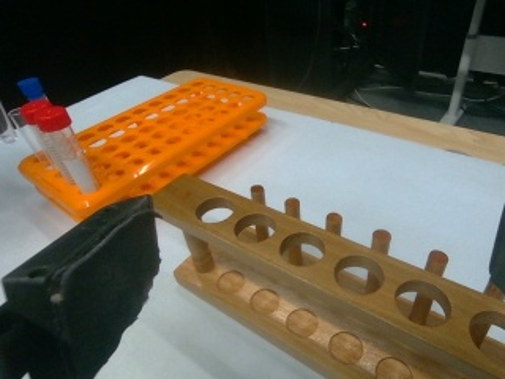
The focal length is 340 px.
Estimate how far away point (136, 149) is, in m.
0.336
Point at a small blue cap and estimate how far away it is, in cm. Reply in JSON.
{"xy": [29, 84], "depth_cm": 29.8}
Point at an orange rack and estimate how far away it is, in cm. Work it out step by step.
Location: (161, 139)
Edge pixels: (45, 195), (263, 94)
Span in the image = sqrt((263 - 45)^2 + (195 - 94)^2) = 240 px
Physical span ≈ 24.4 cm
Distance from the camera = focal length * physical span / span in the image = 340 * 24.4 / 240 = 34.6 cm
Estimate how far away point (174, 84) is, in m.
0.636
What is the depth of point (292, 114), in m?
0.469
